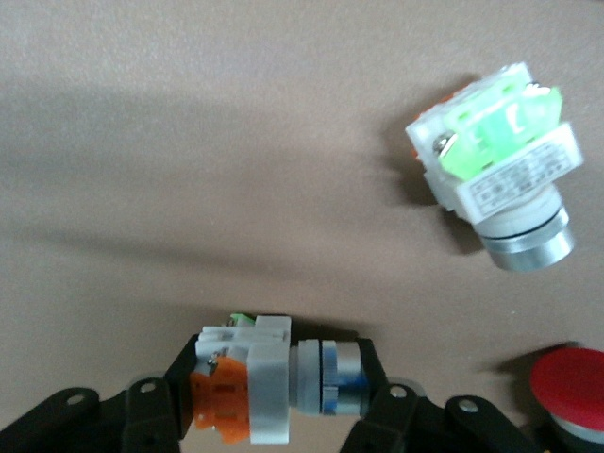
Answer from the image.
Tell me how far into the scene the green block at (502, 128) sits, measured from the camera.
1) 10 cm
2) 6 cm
1
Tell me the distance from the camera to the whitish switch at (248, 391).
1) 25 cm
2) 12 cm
2
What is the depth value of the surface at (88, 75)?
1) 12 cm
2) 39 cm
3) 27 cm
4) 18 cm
1
